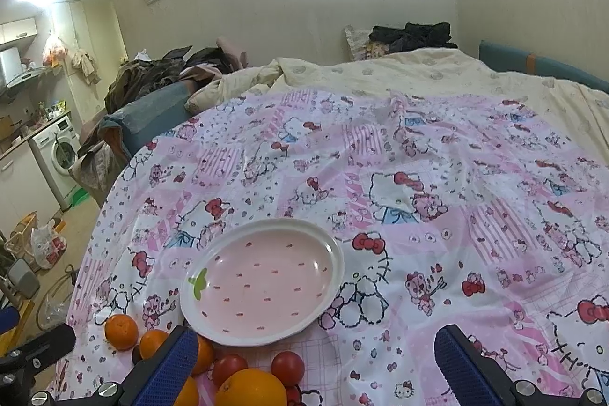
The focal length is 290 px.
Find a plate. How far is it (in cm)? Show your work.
Position in the image: (266, 277)
Endpoints: (183, 313), (341, 250)
Size in pixels = √((341 - 183)² + (313 - 250)²) = 170 px
Actual size ≈ 19.6 cm
Distance from the camera = focal length · actual size / size in pixels = 290 · 19.6 / 170 = 33.4 cm
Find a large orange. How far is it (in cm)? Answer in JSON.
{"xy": [251, 402], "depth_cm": 19.1}
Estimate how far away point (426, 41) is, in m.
1.160
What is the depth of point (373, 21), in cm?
126.2
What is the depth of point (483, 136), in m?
0.530
